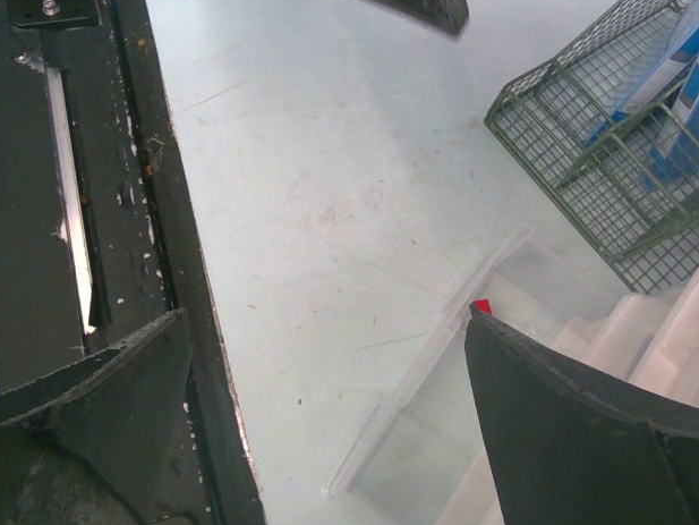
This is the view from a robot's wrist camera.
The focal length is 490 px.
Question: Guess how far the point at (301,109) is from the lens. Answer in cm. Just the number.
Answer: 43.5

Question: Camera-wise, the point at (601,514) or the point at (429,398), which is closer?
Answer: point at (601,514)

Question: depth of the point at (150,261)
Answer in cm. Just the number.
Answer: 36.3

